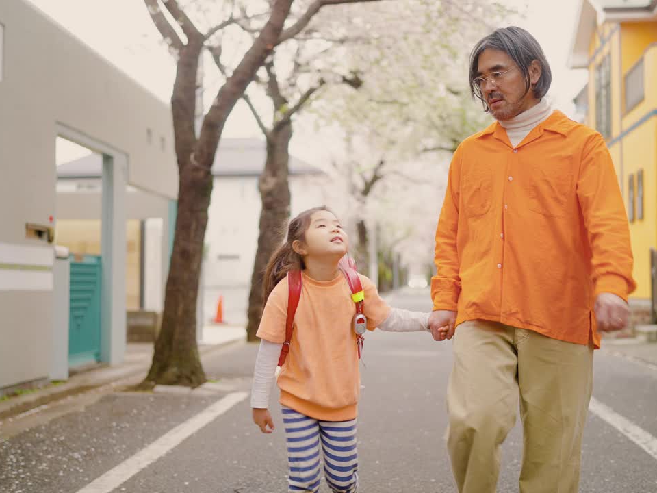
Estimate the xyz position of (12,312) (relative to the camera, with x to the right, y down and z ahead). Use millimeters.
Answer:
(-3353, 701, 9252)

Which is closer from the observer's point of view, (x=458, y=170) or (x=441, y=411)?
(x=458, y=170)

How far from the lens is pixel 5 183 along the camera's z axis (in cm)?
920

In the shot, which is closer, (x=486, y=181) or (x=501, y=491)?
(x=486, y=181)

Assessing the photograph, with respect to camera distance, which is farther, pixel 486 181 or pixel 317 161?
pixel 317 161

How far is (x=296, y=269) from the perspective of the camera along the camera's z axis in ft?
12.8

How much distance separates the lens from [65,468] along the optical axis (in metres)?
5.73

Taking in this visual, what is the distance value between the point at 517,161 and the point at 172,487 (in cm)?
301

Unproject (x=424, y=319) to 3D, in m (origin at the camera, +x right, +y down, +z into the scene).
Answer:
(0.42, 0.32, 3.88)

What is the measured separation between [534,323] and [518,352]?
0.43 ft

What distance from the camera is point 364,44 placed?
16.9 m

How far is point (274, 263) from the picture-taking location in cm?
399

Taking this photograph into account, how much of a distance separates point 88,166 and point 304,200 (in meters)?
29.3

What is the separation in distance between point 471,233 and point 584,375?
0.68m

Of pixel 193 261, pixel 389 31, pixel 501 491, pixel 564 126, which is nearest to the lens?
pixel 564 126

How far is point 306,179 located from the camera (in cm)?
4658

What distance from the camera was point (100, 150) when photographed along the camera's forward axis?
12341mm

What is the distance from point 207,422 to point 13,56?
4.69 metres

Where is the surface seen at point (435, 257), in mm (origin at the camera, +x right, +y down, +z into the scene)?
(440, 44, 3619)

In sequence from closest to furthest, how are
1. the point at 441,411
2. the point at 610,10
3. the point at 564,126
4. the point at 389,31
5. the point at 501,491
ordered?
the point at 564,126, the point at 501,491, the point at 441,411, the point at 389,31, the point at 610,10

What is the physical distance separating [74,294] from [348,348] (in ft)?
28.9

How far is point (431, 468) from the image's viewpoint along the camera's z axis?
18.7 feet

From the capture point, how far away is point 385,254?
68.4m
